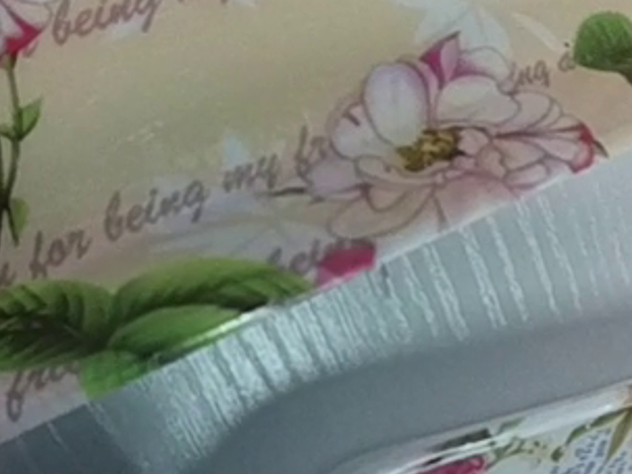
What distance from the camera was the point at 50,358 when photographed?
0.219 ft

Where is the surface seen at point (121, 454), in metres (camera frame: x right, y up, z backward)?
(-0.024, -0.027, -0.083)

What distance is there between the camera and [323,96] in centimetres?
8.6

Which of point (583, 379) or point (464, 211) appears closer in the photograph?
point (464, 211)

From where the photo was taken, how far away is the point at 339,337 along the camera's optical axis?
0.093m

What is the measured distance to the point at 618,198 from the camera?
10.8 centimetres

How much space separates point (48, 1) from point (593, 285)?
0.089 meters

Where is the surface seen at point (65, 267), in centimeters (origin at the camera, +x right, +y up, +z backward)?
(-2.8, -0.3, -7.7)

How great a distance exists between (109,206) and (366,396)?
43 millimetres

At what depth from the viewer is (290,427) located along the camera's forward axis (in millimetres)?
91

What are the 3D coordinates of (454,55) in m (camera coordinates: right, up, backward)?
(0.018, 0.025, -0.092)

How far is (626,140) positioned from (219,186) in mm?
53

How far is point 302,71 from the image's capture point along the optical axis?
0.278 feet

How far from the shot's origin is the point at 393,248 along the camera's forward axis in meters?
0.075

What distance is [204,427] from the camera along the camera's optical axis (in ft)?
0.285

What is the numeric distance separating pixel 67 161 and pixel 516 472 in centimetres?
7.9

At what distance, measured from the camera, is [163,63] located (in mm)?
79

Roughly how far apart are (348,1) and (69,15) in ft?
0.111

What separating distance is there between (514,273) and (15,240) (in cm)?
6.9

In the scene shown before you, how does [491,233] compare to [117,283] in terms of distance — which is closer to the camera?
[117,283]

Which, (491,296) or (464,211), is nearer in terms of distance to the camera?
(464,211)
